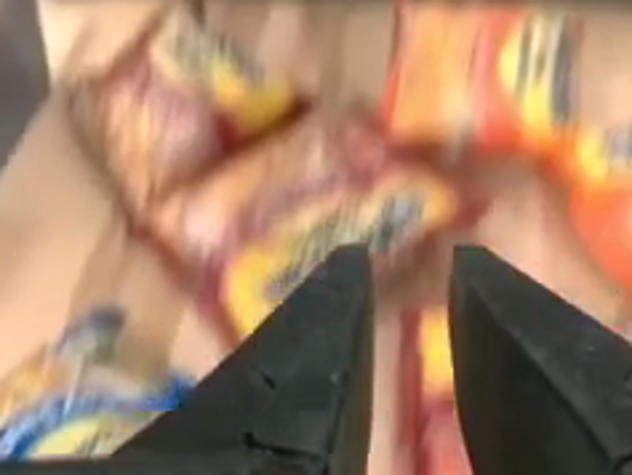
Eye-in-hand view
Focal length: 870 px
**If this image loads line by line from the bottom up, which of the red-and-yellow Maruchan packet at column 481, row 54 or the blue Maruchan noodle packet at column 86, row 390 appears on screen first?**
the blue Maruchan noodle packet

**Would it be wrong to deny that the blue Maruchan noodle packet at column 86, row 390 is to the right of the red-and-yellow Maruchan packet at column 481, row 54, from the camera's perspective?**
no

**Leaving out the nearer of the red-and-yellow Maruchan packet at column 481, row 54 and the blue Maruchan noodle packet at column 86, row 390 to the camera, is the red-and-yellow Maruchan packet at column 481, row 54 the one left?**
yes

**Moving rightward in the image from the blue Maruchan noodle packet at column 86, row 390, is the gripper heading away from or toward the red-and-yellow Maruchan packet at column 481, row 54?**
toward

